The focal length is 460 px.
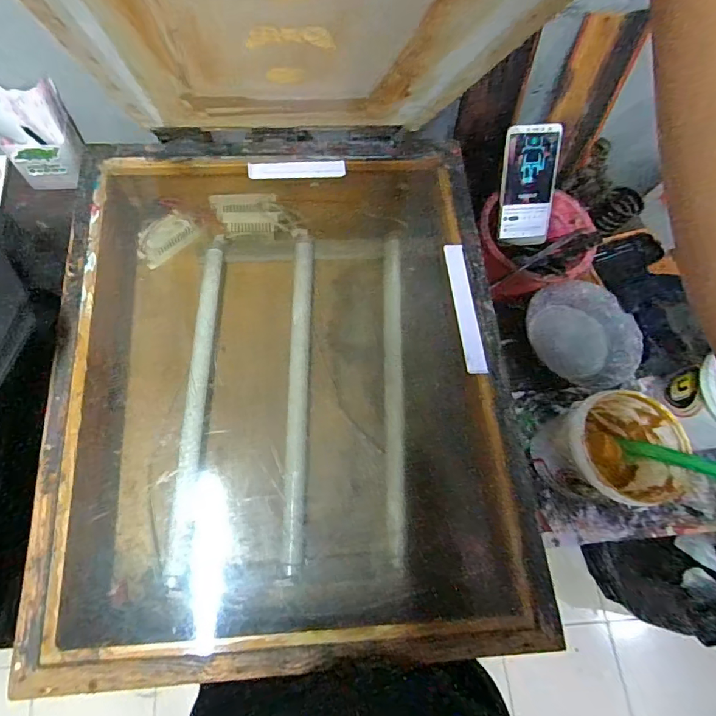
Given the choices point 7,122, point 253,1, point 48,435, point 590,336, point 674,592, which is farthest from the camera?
point 674,592

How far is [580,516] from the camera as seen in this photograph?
0.663 metres

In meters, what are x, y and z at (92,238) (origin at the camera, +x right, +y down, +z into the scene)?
(-0.325, -0.145, 0.510)

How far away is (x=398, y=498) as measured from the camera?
0.570 m

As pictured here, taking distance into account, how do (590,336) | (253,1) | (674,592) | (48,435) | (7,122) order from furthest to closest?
1. (674,592)
2. (590,336)
3. (7,122)
4. (48,435)
5. (253,1)

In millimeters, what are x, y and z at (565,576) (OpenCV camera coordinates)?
(563, 607, 1423)

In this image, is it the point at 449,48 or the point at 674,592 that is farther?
the point at 674,592

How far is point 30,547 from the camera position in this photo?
0.409 meters

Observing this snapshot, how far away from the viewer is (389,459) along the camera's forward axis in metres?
0.583

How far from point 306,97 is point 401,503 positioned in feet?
1.522

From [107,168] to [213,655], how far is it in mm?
556

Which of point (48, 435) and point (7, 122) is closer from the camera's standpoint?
point (48, 435)

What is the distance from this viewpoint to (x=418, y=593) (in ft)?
1.745

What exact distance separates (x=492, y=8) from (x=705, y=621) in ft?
4.633

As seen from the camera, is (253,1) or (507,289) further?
(507,289)

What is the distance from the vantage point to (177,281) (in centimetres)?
65.8

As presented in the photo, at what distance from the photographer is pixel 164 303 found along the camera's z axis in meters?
0.651

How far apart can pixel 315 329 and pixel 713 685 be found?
4.275 ft

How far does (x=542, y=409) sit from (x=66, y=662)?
624 millimetres

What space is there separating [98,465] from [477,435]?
460 mm

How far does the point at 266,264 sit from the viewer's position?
690mm

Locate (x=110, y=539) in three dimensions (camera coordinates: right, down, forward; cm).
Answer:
(-30.3, 22.0, 53.3)

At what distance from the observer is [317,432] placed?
608mm
